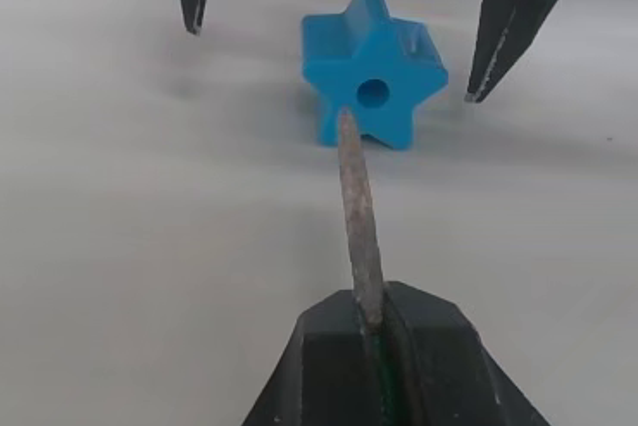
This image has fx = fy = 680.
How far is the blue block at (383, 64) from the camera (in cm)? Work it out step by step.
Actual span: about 3.0 cm
Opposite edges: (309, 83), (437, 52)
Apparent span = sqrt((437 - 309)^2 + (83 - 52)^2) = 132 px
Distance = focal length * actual span / apparent span = 680 * 3.0 / 132 = 15.5 cm
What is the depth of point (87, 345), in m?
0.113
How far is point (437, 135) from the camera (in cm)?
17.2
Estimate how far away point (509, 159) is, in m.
0.166
